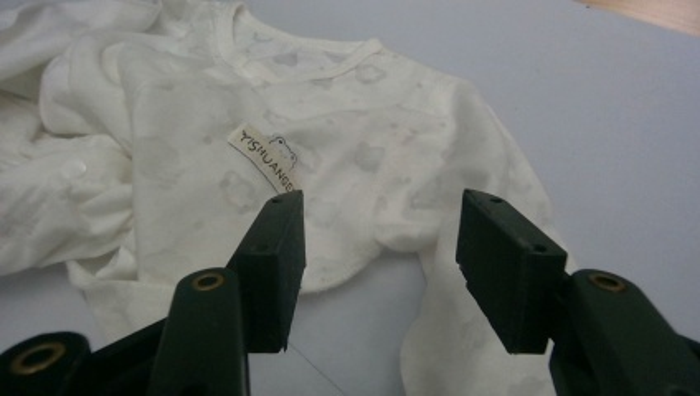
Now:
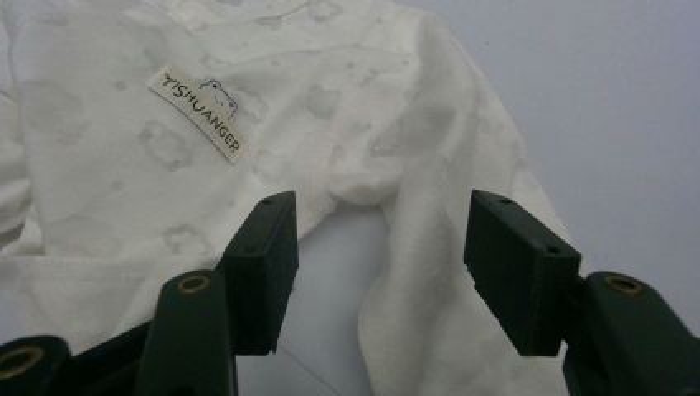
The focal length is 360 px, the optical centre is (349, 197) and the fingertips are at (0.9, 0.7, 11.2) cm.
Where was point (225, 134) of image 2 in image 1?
[286, 183]
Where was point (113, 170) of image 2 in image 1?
[197, 212]
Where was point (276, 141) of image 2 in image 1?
[327, 190]
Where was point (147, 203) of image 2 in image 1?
[221, 241]
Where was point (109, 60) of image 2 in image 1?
[201, 118]
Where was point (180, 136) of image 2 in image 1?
[251, 184]
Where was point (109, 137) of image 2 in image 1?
[197, 184]
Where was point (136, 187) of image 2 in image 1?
[213, 227]
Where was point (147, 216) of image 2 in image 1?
[220, 253]
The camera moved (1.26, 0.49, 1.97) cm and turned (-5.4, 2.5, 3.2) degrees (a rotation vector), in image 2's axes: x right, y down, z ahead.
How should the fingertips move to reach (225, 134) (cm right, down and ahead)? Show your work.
Same point in image 1: (286, 183)
Lens distortion: small
With the camera's turn undone = (286, 183) rotated by (5.4, -2.5, -3.2) degrees = (267, 153)
Parallax in x = 267 - 225 = 42 px
Pixels from centre = 267 - 349 = -82 px
Depth = (focal length * move right - pixels from centre * move ahead) / parallax = (360 * 1.26 - (-82) * 1.97) / 42 = (453.6 - (-161.54)) / 42 = 615.14 / 42 = 14.6 cm
Right of the camera = (x - centre x) * depth / focal length = (225 - 349) * 14.6 / 360 = -5.0 cm
Down from the camera = (y - centre y) * depth / focal length = (134 - 197) * 14.6 / 360 = -2.6 cm
From the fingertips = (right, down, depth) - fingertips = (-5.0, -2.6, 14.6) - (0.9, 0.7, 11.2) = (-5.9, -3.3, 3.4) cm
Would the fingertips close on that exact spot? no
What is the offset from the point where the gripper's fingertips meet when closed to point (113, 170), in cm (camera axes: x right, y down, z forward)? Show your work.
Same point in image 1: (197, 212)
Lens distortion: small
With the camera's turn undone = (197, 212) rotated by (5.4, -2.5, -3.2) degrees = (178, 187)
Parallax in x = 178 - 113 = 65 px
Pixels from centre = 178 - 349 = -171 px
Depth = (focal length * move right - pixels from centre * move ahead) / parallax = (360 * 1.26 - (-171) * 1.97) / 65 = (453.6 - (-336.87)) / 65 = 790.47 / 65 = 12.2 cm
Right of the camera = (x - centre x) * depth / focal length = (113 - 349) * 12.2 / 360 = -8.0 cm
Down from the camera = (y - centre y) * depth / focal length = (170 - 197) * 12.2 / 360 = -0.9 cm
From the fingertips = (right, down, depth) - fingertips = (-8.0, -0.9, 12.2) - (0.9, 0.7, 11.2) = (-8.9, -1.6, 1.0) cm
Would the fingertips close on that exact spot? no
